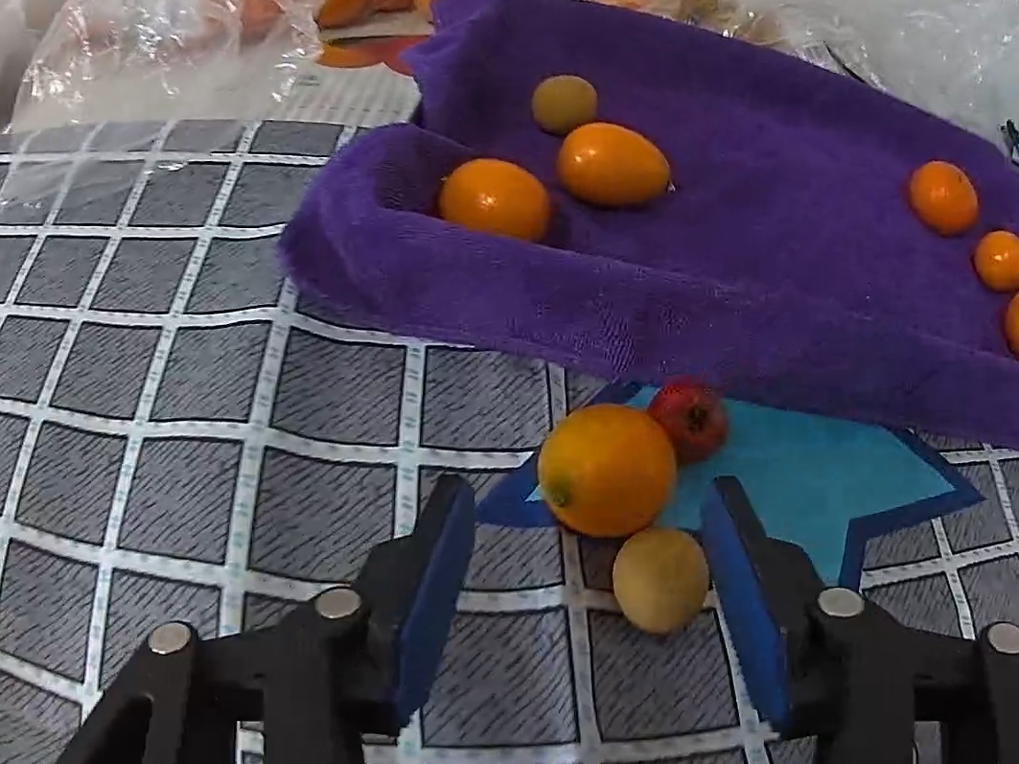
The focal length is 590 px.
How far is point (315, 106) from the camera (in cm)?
23.8
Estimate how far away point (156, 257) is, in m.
0.16
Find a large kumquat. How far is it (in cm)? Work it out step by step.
Pixel: (607, 470)
Edges: (538, 471), (677, 471)
Size in the image = 677 - 538 = 139 px
Actual size ~ 3.3 cm
Depth = focal length * actual size / size in the image = 590 * 3.3 / 139 = 14.0 cm
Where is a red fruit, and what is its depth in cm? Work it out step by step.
Pixel: (690, 420)
Edges: (669, 384), (715, 453)
Size in the image = sqrt((715 - 669)**2 + (453 - 384)**2) = 83 px
Actual size ~ 2.2 cm
Depth = focal length * actual size / size in the image = 590 * 2.2 / 83 = 15.6 cm
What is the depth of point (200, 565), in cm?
11.3
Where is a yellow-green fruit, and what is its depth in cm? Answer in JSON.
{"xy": [659, 578], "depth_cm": 12.4}
